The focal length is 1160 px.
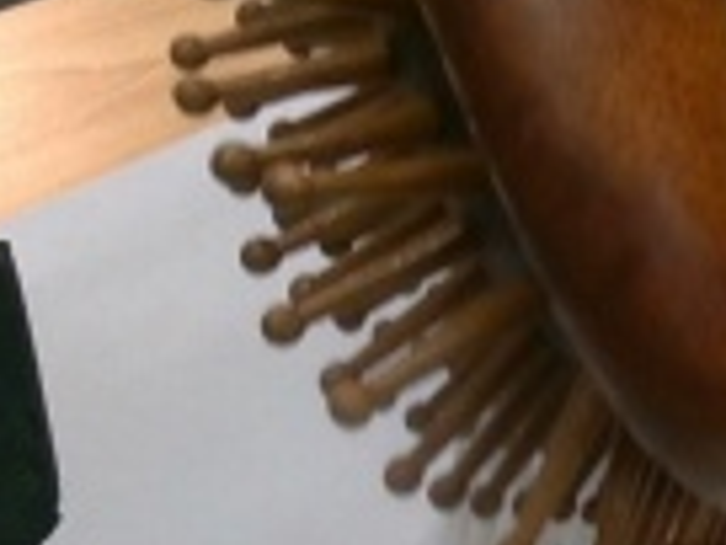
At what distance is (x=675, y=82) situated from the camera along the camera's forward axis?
0.07m

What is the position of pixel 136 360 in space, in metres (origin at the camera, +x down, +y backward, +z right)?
(0.021, -0.277, -0.051)

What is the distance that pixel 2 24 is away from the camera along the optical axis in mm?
387

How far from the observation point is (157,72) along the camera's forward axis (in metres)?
0.37

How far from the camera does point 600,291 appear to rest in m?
0.06

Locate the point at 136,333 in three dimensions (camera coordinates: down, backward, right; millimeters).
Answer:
(15, -283, -51)

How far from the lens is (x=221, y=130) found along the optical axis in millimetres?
329

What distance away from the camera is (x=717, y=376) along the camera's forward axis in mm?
63

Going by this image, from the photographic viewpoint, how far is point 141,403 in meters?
0.27

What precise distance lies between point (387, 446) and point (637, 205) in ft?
0.67

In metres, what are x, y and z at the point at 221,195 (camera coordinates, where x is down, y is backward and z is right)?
(-0.019, -0.313, -0.035)

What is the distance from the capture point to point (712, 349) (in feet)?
0.20

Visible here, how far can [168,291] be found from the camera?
11.46 inches
